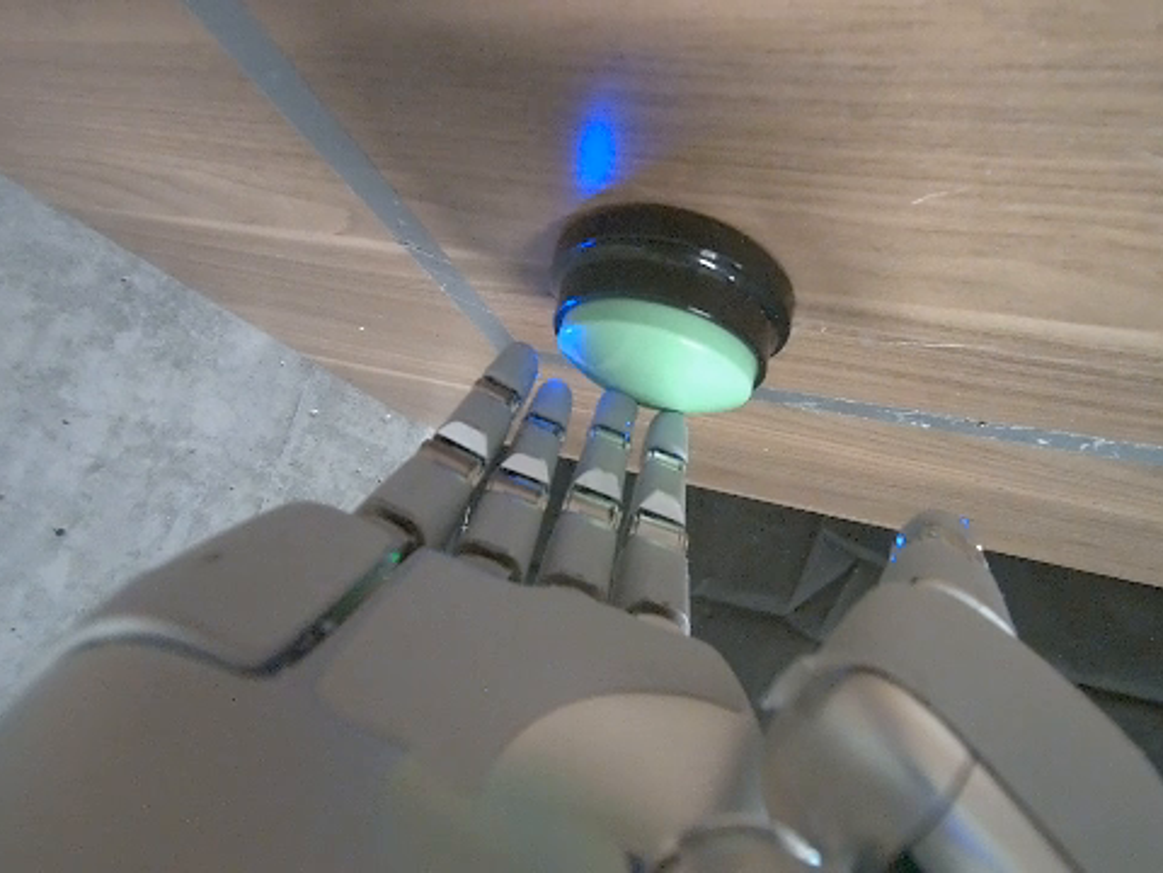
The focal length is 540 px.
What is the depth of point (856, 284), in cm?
16.3
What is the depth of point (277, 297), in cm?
31.4
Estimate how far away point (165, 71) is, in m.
0.155
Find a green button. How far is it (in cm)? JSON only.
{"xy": [662, 316], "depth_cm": 14.5}
